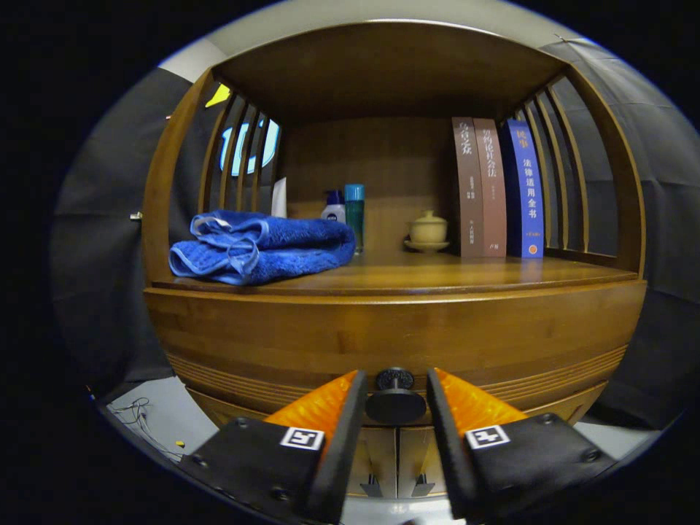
1. Quick one: depth of the drawer at pixel column 391, row 339 in millimeters? Digits only.
143
2. How far into the scene is pixel column 460, row 406, counting from the camera in millimeters? Digits only.
81
3. Where along the depth axis is pixel column 284, row 114, counting from the camera in millimeters? Digits only.
443
4. Which has the larger distance to the camera, pixel column 284, row 277 or pixel column 332, row 364?
pixel column 284, row 277
5. I need to know: is pixel column 324, row 405 nearer the camera than pixel column 310, row 198 is? Reply YES or NO.
YES.
6. dist the drawer at pixel column 391, row 339 to pixel column 284, row 114 in millimeters? Digits only.
579
7. What distance separates pixel column 460, row 406 from pixel column 332, row 364 in millimeters? Digits only.
96
8. How far is pixel column 401, row 242 from where the picture was taken in millimeters? Digits only.
506
